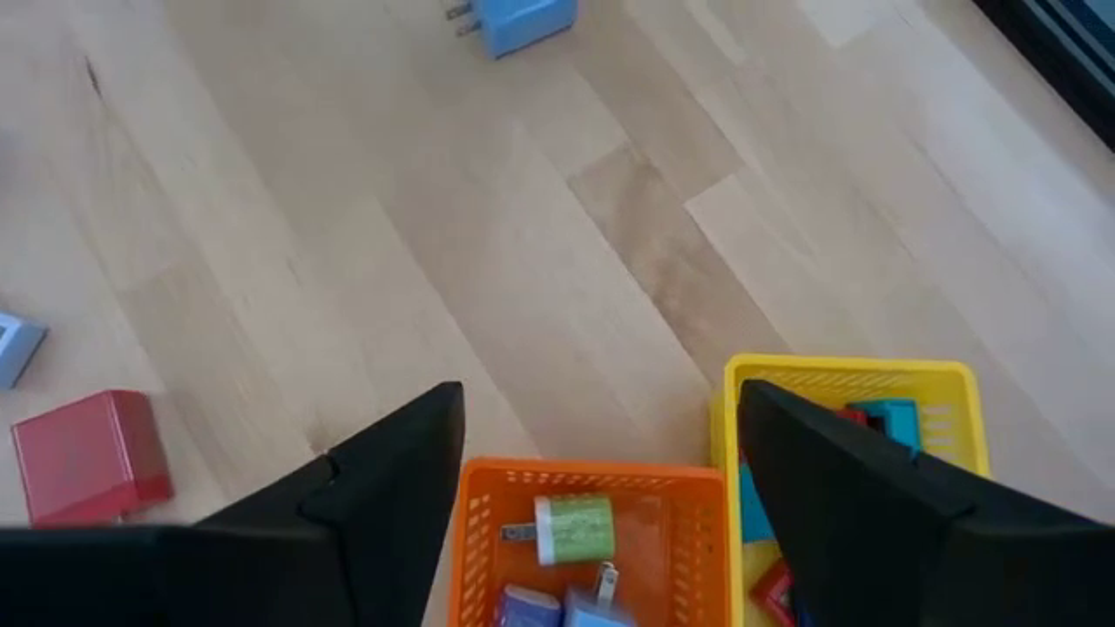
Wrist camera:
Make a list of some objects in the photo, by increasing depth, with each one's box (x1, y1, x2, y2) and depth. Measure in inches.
- red plastic block: [12, 390, 172, 528], 9.9 in
- yellow plastic basket: [711, 354, 990, 627], 10.0 in
- red plastic block: [749, 559, 796, 627], 10.3 in
- teal plastic block: [850, 399, 922, 453], 10.3 in
- orange plastic basket: [448, 458, 730, 627], 10.8 in

